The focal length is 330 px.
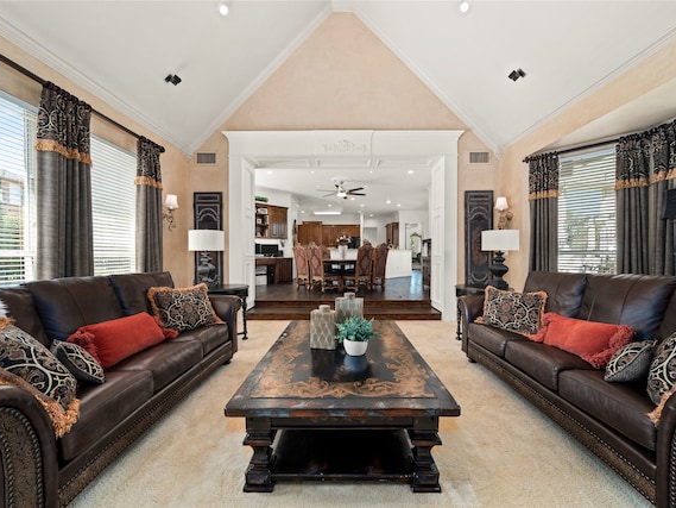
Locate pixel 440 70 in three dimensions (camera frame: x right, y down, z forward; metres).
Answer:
(1.48, -2.65, 4.72)

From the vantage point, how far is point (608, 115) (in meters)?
3.33

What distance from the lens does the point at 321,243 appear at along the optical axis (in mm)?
14413

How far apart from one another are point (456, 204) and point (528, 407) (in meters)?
3.50

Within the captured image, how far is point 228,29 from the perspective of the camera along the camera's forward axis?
3960 mm

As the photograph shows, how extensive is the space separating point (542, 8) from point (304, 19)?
3.07m

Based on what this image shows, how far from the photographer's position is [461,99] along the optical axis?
4949 mm

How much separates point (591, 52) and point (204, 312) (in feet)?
14.8

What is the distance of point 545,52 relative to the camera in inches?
137

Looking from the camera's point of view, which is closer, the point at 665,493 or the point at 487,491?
the point at 665,493

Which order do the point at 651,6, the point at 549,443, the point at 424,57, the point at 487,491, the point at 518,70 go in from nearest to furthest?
the point at 487,491 < the point at 549,443 < the point at 651,6 < the point at 518,70 < the point at 424,57

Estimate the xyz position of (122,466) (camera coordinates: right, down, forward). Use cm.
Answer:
(-116, 115, 178)

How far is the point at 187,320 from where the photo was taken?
2945mm

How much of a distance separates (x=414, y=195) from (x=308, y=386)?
9244mm

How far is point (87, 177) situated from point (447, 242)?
4717 mm

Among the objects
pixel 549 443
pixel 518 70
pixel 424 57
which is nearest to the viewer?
pixel 549 443

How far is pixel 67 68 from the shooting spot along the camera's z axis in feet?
10.2

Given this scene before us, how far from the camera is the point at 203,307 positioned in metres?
3.10

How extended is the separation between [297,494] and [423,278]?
683 centimetres

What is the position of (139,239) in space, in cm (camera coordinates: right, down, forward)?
(-245, -18, 409)

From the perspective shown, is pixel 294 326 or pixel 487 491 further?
pixel 294 326

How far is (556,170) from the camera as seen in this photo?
4.31 m
